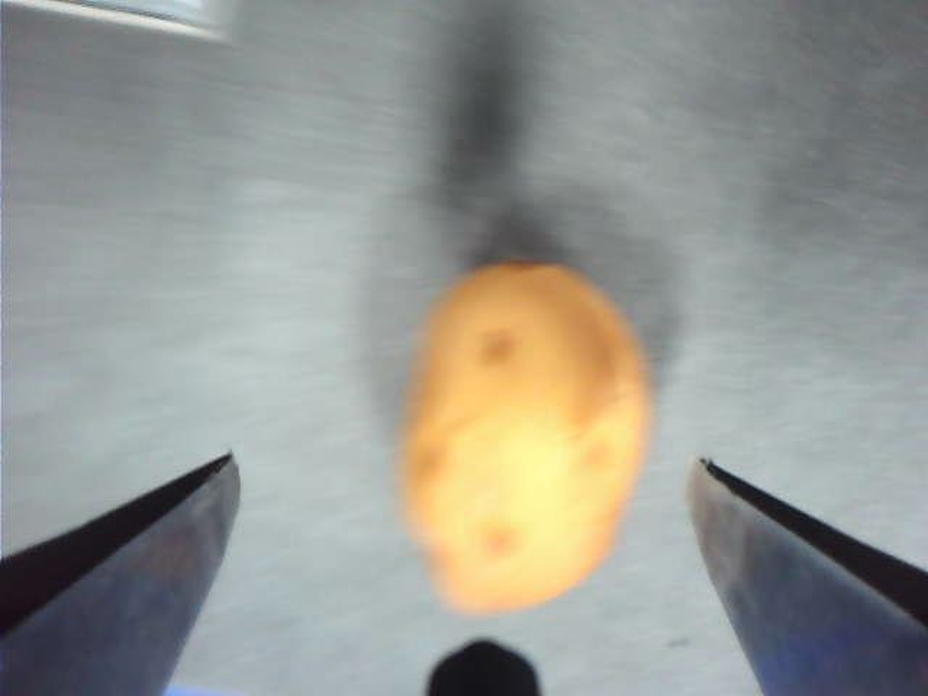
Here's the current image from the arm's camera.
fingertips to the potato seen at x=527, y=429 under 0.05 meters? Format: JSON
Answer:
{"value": true}
